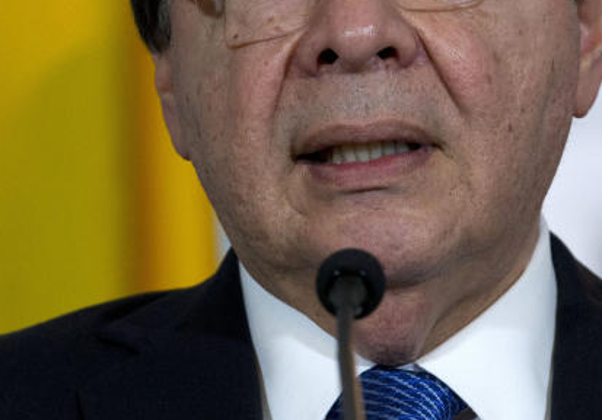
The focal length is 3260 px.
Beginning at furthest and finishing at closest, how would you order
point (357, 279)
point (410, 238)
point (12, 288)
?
point (12, 288), point (410, 238), point (357, 279)

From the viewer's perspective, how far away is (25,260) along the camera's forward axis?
4.11 metres

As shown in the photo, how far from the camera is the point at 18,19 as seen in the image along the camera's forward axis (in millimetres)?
4168

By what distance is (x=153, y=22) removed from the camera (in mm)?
3382

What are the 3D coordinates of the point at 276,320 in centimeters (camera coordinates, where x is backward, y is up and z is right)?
(-304, -10, -2)

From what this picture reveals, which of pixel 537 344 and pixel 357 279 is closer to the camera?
pixel 357 279

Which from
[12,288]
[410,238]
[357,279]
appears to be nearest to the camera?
[357,279]

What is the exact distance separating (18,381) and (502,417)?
19.0 inches

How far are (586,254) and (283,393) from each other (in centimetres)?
514

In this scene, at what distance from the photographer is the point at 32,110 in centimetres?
413

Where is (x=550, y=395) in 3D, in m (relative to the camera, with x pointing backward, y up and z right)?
(-2.97, -0.17, 0.23)

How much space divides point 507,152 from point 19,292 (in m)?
1.34

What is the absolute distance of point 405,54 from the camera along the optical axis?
283 centimetres

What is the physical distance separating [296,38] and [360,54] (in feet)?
0.45

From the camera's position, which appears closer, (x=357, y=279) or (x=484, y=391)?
(x=357, y=279)

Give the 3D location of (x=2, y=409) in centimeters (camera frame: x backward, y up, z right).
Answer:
(-302, -18, -28)

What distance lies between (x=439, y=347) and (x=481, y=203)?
0.56 feet

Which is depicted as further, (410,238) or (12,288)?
(12,288)

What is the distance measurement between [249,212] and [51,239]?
1236 mm

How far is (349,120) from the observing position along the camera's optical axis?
2804 mm

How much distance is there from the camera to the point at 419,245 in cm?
279

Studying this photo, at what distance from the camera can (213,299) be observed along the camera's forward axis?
3160mm

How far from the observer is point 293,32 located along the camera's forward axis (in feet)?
9.61
